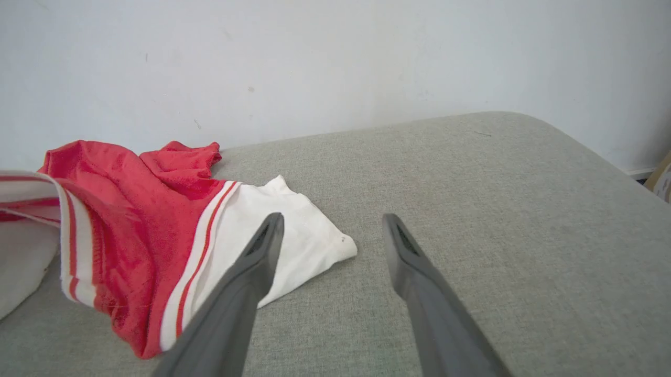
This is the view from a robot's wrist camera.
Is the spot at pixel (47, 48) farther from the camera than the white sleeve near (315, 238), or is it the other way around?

spot at pixel (47, 48)

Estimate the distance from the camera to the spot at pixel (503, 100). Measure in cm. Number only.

48.9

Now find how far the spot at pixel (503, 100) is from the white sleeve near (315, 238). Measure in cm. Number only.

49.2

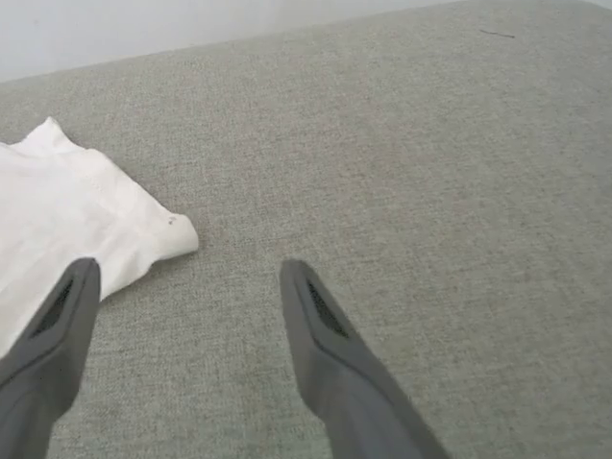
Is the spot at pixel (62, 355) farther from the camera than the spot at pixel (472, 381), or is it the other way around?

spot at pixel (472, 381)

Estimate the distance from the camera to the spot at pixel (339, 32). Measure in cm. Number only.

34.4

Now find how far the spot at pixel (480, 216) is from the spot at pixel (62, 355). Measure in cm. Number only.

17.0

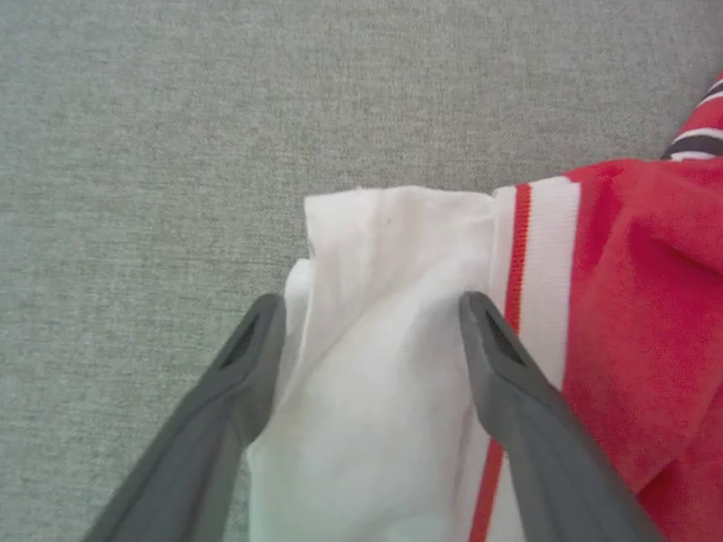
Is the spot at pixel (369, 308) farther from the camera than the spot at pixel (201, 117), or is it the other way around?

spot at pixel (201, 117)

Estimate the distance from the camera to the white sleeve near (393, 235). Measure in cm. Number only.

11.1

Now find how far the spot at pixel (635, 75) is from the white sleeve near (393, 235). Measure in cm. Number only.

10.0

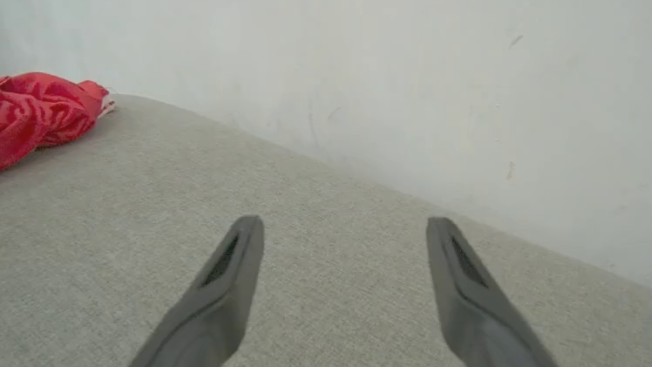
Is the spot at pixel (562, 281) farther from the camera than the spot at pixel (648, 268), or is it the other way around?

spot at pixel (648, 268)

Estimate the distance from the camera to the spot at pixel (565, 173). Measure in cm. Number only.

40.2

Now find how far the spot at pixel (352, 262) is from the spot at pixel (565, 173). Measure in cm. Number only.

25.5

